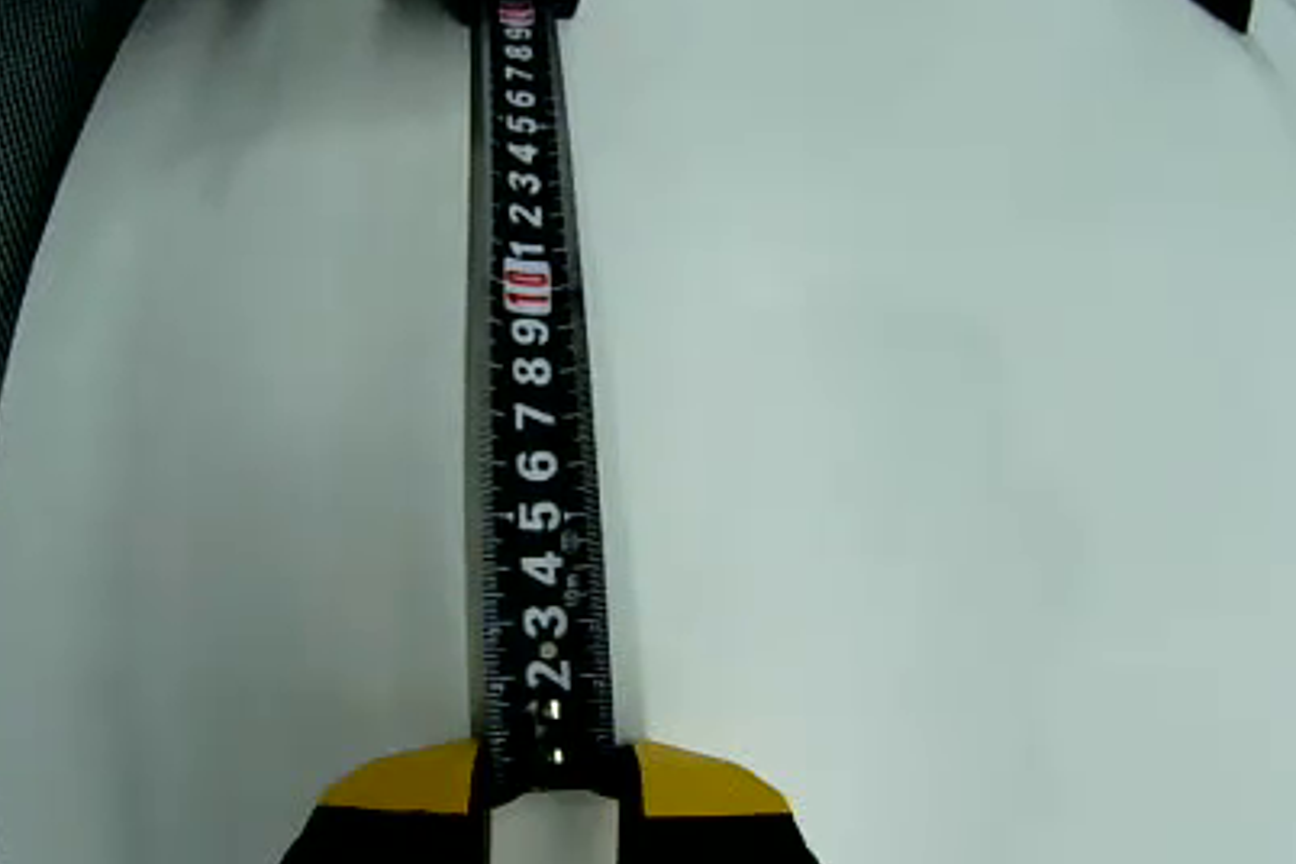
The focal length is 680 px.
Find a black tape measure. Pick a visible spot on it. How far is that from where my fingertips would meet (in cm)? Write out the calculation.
Where the fingertips would meet: pixel (575, 716), depth: about 12.5 cm
Black tape measure: pixel (543, 646), depth: about 11.1 cm
Forward = object depth - fingertip depth = 11.1 - 12.5 = -1.4 cm
Right of the fingertips: about -0.6 cm
Down from the fingertips: about -2.1 cm
Distance = sqrt(forward^2 + right^2 + down^2) = sqrt((-1.4)^2 + (-0.6)^2 + (-2.1)^2) = 2.6 cm
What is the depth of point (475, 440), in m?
0.128
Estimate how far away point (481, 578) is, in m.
0.116
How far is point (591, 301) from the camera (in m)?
0.155
